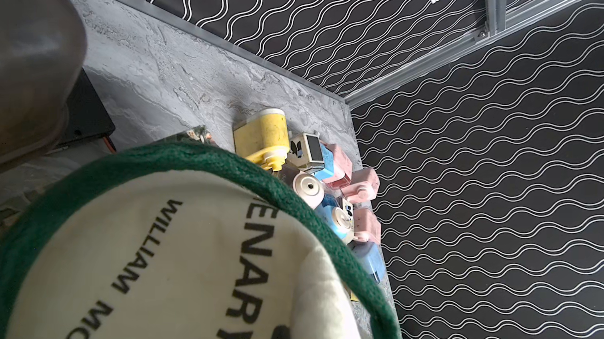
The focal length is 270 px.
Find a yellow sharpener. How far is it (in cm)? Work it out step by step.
Position in the image: (261, 143)
Edges: (234, 144), (288, 137)
Apparent size = √((288 - 234)² + (144 - 137)²) = 54 px
Actual size ≈ 8.7 cm
Depth = focal length · actual size / apparent size = 270 · 8.7 / 54 = 43.5 cm
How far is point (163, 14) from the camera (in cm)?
38.7
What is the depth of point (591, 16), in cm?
58.0
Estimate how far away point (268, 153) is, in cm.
39.9
